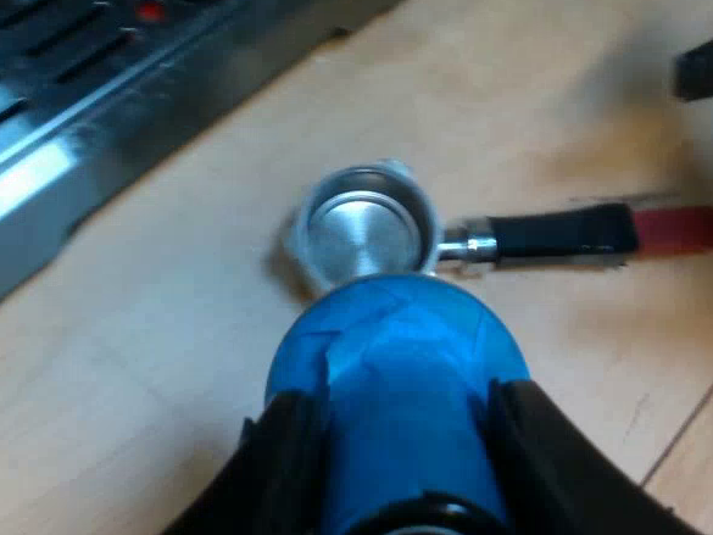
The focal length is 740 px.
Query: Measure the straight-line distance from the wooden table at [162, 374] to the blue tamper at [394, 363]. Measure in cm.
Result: 21.4cm
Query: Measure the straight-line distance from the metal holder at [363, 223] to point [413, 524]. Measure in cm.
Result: 24.2cm
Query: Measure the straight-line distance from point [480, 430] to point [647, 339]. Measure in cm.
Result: 28.4cm
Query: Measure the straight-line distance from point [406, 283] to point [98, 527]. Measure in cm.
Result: 20.6cm
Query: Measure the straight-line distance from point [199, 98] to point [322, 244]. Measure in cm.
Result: 7.7cm
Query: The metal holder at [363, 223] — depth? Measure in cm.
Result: 31.8cm
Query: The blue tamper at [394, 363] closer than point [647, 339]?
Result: yes
